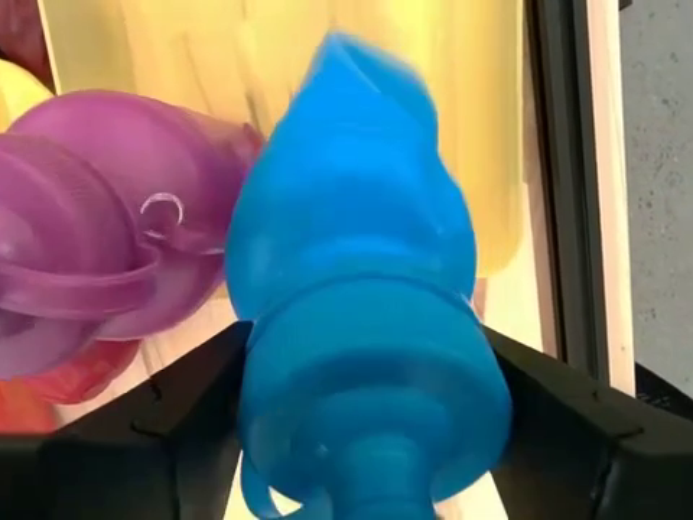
The scene depth at point <591, 84> is 24 centimetres.
The depth of point <663, 52> is 111 centimetres.
Measured from the camera, point <462, 236> is 11 centimetres away.
The image puts point <507, 57> at a depth of 25 centimetres.
Between point <672, 432> and point <378, 97>, the greater distance from the camera belongs to point <378, 97>.
The distance separating point <591, 84> and point <672, 432> is roughly 22 centimetres.
